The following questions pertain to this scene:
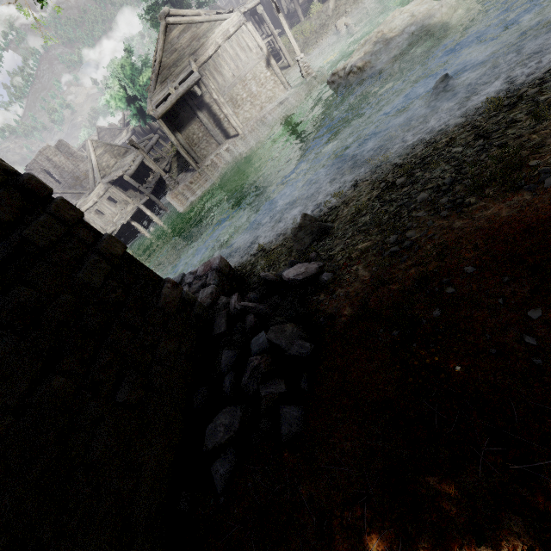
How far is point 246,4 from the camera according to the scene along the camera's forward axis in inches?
914

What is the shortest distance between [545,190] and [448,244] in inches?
52.5

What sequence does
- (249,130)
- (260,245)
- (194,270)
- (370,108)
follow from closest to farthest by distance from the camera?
(194,270), (260,245), (370,108), (249,130)

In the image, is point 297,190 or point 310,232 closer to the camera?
point 310,232

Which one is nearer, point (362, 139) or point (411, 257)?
point (411, 257)

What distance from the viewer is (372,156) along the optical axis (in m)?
9.49

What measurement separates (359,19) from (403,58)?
14.0 metres

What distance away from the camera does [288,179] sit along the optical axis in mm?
13891

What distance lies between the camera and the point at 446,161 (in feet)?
19.9

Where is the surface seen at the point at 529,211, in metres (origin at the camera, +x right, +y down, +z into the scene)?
(3.33, -0.84, 3.61)

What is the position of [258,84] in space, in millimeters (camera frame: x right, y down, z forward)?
(-1366, -15520, 22422)

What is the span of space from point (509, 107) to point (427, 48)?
32.2ft

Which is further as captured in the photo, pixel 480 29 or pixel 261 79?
pixel 261 79

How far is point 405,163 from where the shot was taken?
22.9 feet

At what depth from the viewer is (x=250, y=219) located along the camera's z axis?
13.7 meters

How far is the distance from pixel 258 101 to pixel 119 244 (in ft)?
76.3

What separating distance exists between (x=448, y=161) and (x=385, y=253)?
297 cm

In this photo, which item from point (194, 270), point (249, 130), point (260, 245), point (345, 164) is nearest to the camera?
point (194, 270)

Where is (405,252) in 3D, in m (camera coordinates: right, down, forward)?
(2.20, -0.38, 4.64)

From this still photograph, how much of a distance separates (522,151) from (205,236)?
583 inches

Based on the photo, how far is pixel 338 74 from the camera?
15.3 metres

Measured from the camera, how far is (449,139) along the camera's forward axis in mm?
6777

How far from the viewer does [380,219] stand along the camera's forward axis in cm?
602
